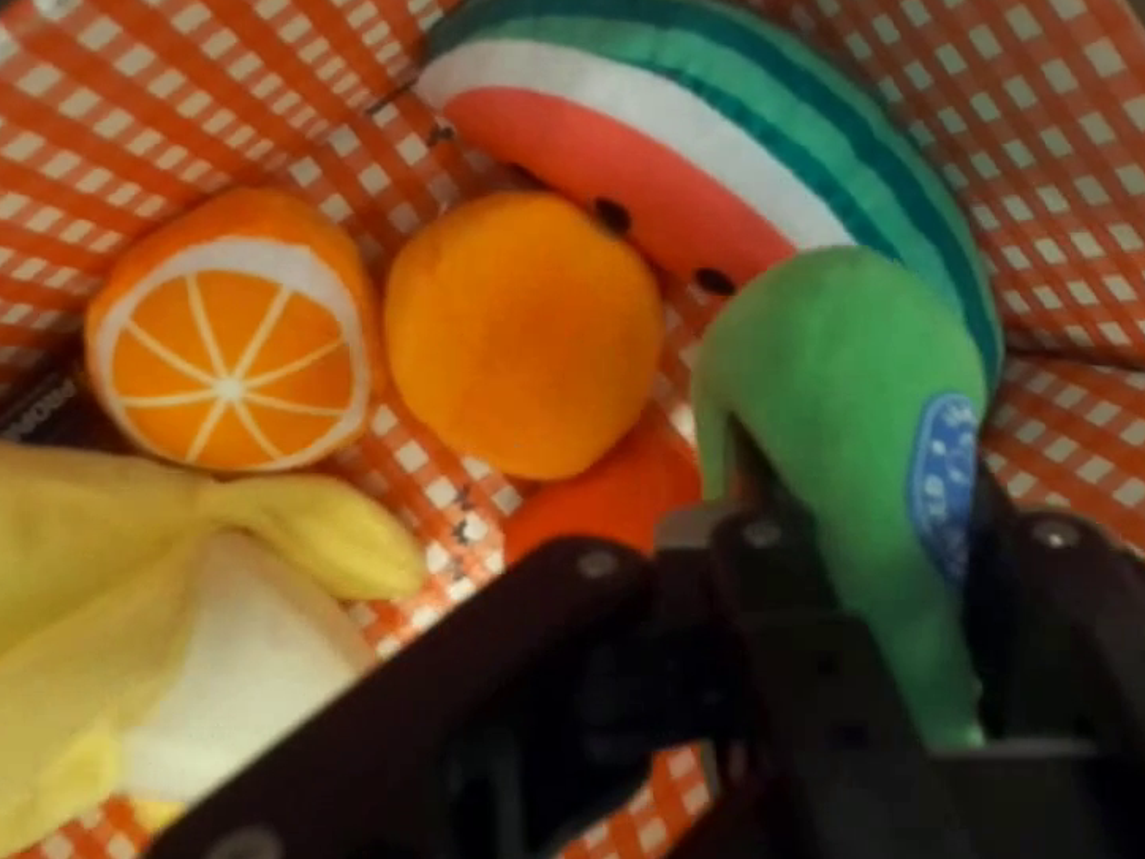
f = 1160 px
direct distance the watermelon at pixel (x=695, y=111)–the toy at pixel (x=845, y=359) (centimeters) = 6.4
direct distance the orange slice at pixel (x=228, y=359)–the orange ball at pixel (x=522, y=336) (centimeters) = 5.3
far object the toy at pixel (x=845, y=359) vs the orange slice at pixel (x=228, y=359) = orange slice
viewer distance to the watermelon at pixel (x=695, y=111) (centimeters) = 19.7
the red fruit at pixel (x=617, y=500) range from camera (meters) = 0.224
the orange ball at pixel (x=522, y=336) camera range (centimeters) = 21.1
